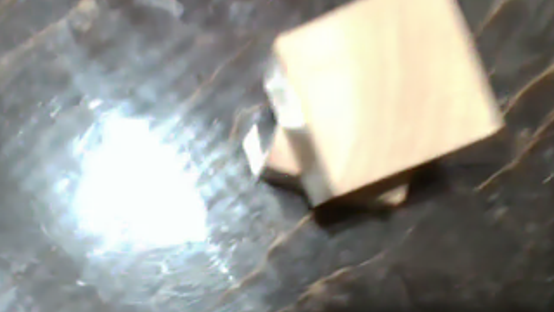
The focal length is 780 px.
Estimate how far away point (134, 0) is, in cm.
31.6
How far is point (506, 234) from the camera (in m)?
0.319
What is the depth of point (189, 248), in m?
0.319
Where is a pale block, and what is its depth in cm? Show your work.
Pixel: (380, 61)
Opposite edges: (304, 115), (474, 45)
Apparent size = √((474 − 304)² + (115 − 45)²) = 184 px
True size ≈ 5.0 cm
Depth = focal length × true size / apparent size = 780 × 5.0 / 184 = 21.2 cm
